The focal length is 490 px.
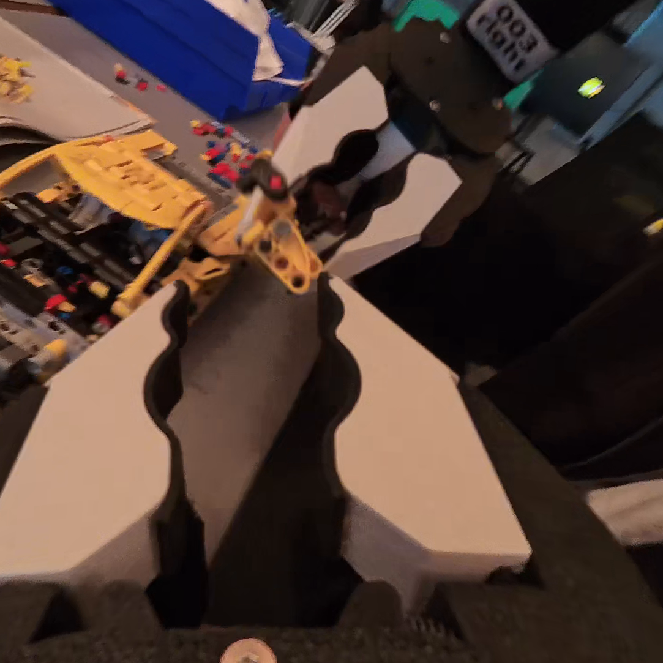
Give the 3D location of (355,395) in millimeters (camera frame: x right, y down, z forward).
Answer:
(4, 12, 98)

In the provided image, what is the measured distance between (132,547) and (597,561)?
0.201ft

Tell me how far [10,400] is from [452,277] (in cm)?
30.9

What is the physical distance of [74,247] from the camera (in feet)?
0.696

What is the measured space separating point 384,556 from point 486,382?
14.26 inches

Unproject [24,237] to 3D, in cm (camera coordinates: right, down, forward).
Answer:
(-16.3, -5.0, 24.0)

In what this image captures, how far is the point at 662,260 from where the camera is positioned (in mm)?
346

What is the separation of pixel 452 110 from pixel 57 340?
0.673 feet

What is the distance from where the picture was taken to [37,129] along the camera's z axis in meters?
0.293

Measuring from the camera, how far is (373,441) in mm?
83

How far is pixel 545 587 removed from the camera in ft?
0.217

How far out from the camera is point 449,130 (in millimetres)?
236

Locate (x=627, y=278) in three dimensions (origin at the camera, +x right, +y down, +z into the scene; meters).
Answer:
(0.191, -0.035, 0.358)

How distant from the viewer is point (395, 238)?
21.0 cm

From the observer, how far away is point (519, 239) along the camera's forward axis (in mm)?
370

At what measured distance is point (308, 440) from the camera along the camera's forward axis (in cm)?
25.3
